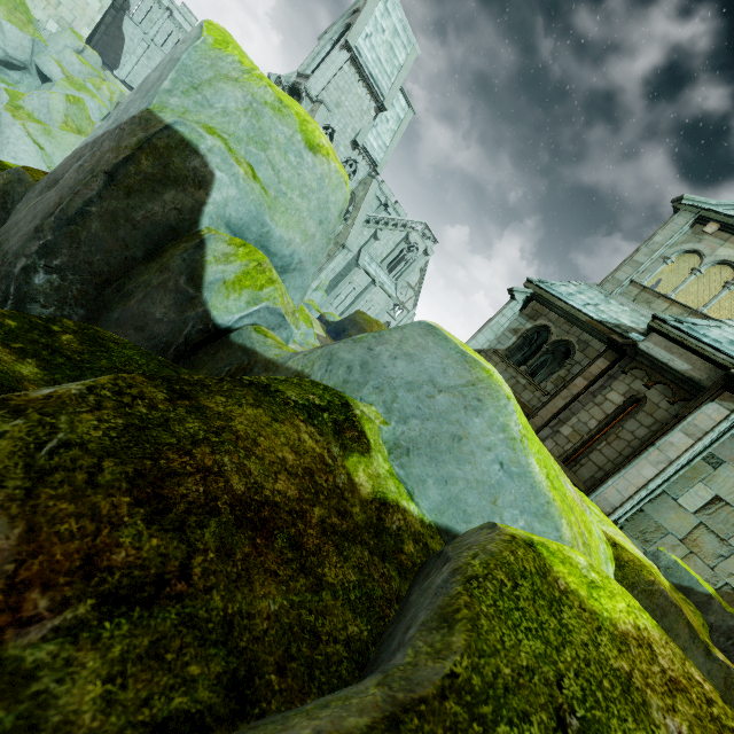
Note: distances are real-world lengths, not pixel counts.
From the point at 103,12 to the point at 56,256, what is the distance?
5088 cm

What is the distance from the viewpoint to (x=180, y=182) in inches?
123

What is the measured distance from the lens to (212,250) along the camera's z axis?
3129mm

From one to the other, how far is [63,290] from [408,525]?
10.6 feet

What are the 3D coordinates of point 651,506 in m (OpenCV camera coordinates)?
(6.22, 3.04, 8.01)

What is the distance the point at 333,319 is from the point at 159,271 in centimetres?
3040

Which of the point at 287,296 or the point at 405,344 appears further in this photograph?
the point at 287,296

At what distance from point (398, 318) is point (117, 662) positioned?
166ft

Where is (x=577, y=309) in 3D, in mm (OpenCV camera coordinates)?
(7119, -1959, 12414)

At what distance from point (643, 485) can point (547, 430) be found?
9.17ft

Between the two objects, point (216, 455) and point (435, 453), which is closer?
point (216, 455)

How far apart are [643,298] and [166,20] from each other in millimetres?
63249

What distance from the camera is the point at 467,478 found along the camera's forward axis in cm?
206

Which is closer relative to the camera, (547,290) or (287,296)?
(287,296)

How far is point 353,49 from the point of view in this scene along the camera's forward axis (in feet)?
85.1

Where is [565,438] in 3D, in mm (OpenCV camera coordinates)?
(5142, 1852, 9484)

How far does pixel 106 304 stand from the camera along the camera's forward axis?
307 cm

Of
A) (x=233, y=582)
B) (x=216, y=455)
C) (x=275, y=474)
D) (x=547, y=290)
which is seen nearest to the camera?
(x=233, y=582)

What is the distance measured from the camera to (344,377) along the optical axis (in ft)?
8.40

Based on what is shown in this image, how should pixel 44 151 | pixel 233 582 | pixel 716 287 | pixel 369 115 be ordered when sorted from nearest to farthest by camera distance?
pixel 233 582 < pixel 716 287 < pixel 44 151 < pixel 369 115

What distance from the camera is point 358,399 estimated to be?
2.41m

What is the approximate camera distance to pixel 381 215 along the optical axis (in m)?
36.0

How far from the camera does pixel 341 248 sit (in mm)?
30016
